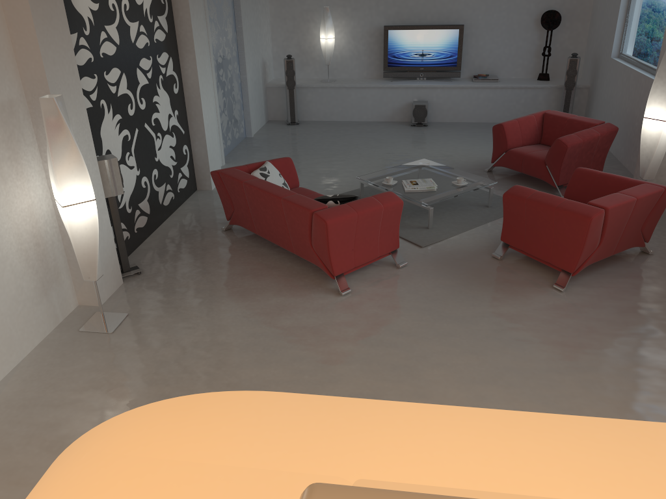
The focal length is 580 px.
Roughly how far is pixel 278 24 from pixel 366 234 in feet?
22.5

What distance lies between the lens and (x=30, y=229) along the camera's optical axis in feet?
13.8

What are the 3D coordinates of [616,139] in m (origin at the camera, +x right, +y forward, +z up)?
(3.98, 8.09, 1.55)

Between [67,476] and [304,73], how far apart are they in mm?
10314

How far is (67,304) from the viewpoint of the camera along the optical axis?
15.4ft

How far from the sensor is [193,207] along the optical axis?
22.3 feet

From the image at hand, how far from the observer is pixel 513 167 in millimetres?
7195

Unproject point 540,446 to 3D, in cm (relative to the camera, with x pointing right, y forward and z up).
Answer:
(36, 100, -34)

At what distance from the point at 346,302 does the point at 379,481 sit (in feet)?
12.6

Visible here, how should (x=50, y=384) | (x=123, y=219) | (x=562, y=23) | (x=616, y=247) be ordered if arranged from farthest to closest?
(x=562, y=23), (x=123, y=219), (x=616, y=247), (x=50, y=384)

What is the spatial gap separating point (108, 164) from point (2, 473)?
2511 millimetres

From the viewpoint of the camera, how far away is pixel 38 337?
4.35 m

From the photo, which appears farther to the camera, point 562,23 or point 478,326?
point 562,23

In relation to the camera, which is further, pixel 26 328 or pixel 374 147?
pixel 374 147

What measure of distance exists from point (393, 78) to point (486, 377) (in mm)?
7673

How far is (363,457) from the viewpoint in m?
0.99

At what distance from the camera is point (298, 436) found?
3.40 ft

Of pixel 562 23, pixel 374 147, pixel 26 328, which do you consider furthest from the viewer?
pixel 562 23

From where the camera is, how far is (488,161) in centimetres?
807

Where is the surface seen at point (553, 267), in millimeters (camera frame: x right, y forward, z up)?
(1913, 5012, -155)

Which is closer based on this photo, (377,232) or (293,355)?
(293,355)

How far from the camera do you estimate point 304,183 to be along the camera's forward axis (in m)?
7.44

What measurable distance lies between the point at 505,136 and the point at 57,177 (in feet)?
17.4
